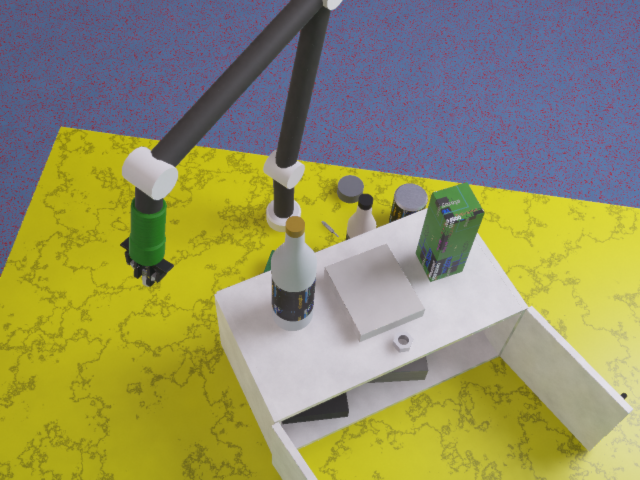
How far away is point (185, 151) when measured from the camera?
1.306m

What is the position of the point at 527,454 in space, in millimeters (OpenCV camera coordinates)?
(408, 422, 1628)

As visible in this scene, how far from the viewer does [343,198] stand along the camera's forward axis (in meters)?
1.916

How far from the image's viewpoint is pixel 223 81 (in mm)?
1330

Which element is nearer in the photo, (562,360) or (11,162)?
(562,360)

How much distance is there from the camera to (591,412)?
1.550 meters

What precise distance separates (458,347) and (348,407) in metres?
0.279

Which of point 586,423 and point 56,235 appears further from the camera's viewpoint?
point 56,235

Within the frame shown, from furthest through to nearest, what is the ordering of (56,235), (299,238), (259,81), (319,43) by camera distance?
(259,81), (56,235), (319,43), (299,238)

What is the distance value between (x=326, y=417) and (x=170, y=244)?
531 mm

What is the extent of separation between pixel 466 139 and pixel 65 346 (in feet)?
6.125

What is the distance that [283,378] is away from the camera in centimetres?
145.7

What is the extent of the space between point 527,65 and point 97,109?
5.565ft

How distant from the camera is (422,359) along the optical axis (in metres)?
1.659

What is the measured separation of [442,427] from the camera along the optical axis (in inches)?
64.95

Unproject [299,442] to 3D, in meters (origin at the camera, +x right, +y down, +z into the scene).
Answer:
(-0.040, 0.394, 1.609)

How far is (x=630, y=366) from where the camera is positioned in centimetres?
173.7
